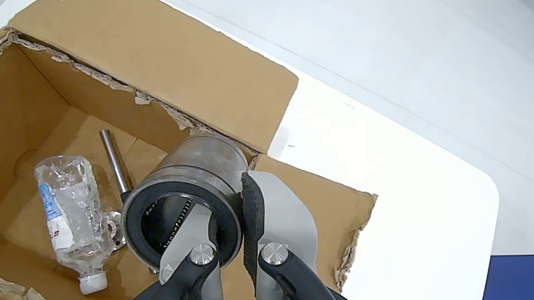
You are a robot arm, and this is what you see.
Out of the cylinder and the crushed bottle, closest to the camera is the cylinder.
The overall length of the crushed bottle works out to 176 mm.
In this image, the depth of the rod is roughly 392 mm.
